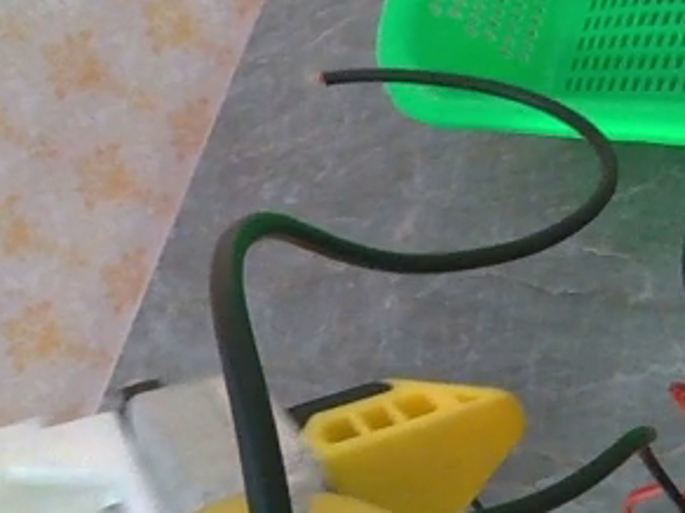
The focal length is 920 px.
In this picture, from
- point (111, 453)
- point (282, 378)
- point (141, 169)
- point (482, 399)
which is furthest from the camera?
point (141, 169)

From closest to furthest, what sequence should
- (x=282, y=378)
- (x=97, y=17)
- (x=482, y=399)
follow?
(x=482, y=399) → (x=282, y=378) → (x=97, y=17)

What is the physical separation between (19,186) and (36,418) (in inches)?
7.55

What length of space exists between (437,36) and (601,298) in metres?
0.149

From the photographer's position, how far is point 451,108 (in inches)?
15.66

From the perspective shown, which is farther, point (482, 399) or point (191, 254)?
point (191, 254)

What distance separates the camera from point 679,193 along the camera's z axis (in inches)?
16.49

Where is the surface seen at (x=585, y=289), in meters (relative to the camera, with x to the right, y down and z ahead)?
(0.113, 0.015, 0.437)

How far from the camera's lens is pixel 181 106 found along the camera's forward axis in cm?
78.5

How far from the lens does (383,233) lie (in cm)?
54.3

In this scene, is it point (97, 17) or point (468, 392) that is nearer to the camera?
point (468, 392)

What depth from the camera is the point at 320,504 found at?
8.8 cm

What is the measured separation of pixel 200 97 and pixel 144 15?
88 mm

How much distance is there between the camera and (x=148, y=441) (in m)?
0.164

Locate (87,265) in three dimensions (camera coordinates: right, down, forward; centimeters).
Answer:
(-21.1, 0.7, 75.4)

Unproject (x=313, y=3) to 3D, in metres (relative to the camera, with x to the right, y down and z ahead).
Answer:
(-0.023, -0.190, 0.675)

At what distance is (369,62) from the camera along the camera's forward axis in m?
0.605

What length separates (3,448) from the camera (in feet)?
0.578

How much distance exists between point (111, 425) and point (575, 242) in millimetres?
320

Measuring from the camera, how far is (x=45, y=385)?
749 mm

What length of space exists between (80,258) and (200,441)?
61.6cm

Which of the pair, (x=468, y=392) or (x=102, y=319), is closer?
(x=468, y=392)

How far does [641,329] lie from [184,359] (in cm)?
33.4
